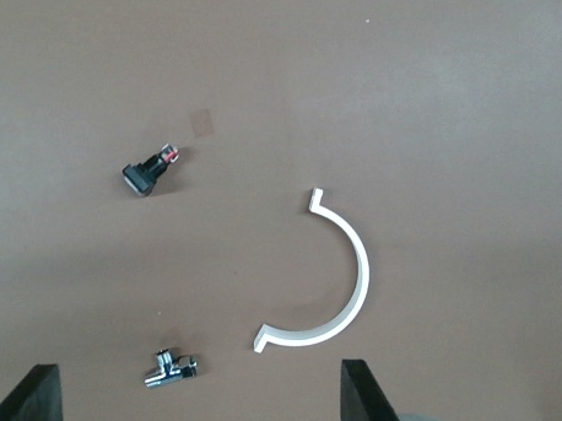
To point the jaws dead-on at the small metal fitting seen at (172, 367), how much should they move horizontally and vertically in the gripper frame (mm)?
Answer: left: 60, down: 169
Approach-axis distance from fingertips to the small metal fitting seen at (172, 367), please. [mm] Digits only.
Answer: 363
